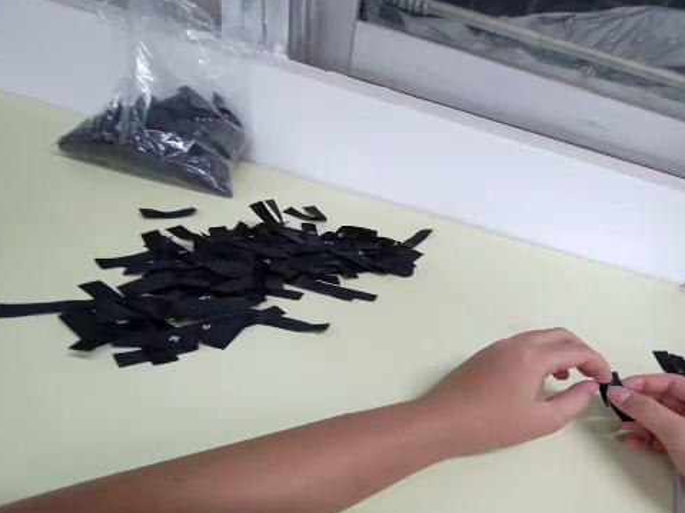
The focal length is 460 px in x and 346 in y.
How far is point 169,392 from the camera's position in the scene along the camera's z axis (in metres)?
0.296

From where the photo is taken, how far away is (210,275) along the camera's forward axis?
39.5cm

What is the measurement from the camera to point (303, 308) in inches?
15.66

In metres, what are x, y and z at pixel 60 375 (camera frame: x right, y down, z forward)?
(-0.162, 0.097, 0.313)

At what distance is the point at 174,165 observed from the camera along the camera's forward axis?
56.2 cm

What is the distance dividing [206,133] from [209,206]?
0.386ft

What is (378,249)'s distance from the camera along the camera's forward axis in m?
0.497

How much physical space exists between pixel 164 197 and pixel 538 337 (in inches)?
16.67

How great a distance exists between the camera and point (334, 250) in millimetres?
467

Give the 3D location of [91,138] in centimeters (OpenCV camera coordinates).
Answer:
(-23.4, -14.7, 57.6)

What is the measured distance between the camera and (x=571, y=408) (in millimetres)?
246

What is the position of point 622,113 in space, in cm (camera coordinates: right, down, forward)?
(35.6, -24.6, 56.6)

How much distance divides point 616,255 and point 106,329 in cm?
54.0

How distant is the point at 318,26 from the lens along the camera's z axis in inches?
26.08

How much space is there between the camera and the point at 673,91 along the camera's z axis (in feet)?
2.127
